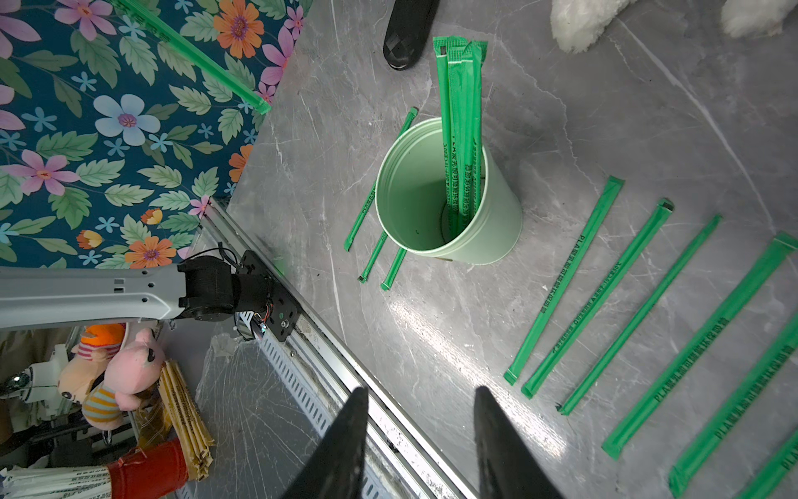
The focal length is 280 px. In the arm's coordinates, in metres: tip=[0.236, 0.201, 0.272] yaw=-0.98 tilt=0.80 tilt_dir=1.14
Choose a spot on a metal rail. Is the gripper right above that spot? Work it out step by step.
Metal rail: pixel (328, 341)
Going straight down, the gripper lands at: (520, 332)
Offset right in the image ≈ -0.297 m
Offset up in the image ≈ -0.028 m
Image right, in the arm's axes = (cos(yaw), sin(yaw)) = (cos(-0.98), sin(-0.98)) = (0.557, -0.830)
Image up, in the arm's axes = (-sin(yaw), cos(yaw)) = (0.830, 0.557)
Move = offset right × image right + offset up × image up = -0.297 × (0.557, -0.830) + (-0.028) × (0.830, 0.557) = (-0.189, 0.231) m
Goal = tip + move = (0.236, 0.201) + (-0.189, 0.231) = (0.047, 0.432) m
Length of the move = √((-0.189)² + 0.231²) = 0.298 m
Lined up (within 0.02 m)? 0.298 ≥ 0.02, so no
